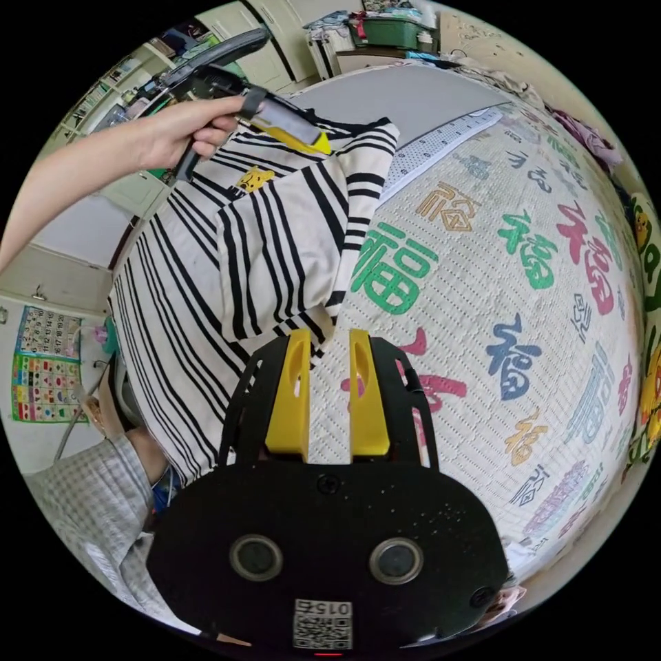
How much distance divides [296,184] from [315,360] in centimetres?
22.7

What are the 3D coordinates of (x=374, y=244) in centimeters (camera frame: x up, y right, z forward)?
(9.8, 4.7, 19.6)

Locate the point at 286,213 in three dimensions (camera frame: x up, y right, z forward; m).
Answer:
(0.148, -0.056, 0.207)

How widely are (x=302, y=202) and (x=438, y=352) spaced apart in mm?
230

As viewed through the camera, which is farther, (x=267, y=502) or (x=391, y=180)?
(x=391, y=180)

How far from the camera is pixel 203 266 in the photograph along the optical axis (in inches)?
9.13

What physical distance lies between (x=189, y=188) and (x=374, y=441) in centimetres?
51.6

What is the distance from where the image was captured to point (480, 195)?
167 mm

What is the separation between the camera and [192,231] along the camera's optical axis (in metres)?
0.25

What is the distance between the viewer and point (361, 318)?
19.2 centimetres

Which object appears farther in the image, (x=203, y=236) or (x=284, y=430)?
(x=203, y=236)

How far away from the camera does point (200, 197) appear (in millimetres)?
256

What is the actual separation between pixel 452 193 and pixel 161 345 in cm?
47.4

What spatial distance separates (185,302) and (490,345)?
384 mm

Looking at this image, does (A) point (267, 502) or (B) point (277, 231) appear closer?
(A) point (267, 502)

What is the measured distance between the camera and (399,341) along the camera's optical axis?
0.18 metres

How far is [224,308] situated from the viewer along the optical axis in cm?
21.6

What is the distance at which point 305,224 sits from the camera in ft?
0.66

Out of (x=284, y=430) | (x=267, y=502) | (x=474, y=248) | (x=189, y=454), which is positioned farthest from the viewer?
(x=189, y=454)

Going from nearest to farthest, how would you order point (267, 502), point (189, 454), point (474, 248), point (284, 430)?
point (267, 502) → point (284, 430) → point (474, 248) → point (189, 454)

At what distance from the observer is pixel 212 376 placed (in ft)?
0.72

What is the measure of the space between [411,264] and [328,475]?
195mm

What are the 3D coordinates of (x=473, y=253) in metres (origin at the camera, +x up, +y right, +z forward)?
(0.087, 0.154, 0.166)
